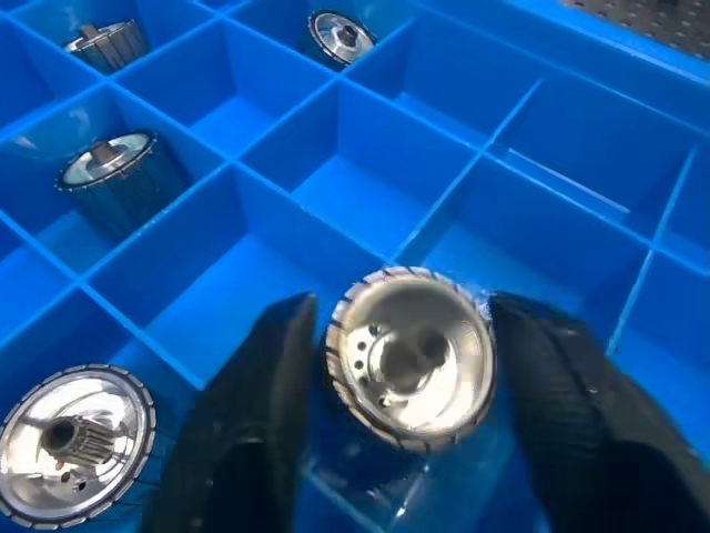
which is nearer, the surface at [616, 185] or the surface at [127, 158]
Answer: The surface at [127, 158].
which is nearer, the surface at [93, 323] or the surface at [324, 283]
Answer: The surface at [93, 323].
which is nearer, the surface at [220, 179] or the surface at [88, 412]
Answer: The surface at [88, 412].
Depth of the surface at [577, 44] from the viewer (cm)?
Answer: 14.5 centimetres.
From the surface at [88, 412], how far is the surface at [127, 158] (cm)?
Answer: 7.8 centimetres.
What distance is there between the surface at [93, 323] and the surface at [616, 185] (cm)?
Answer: 18.3 centimetres.
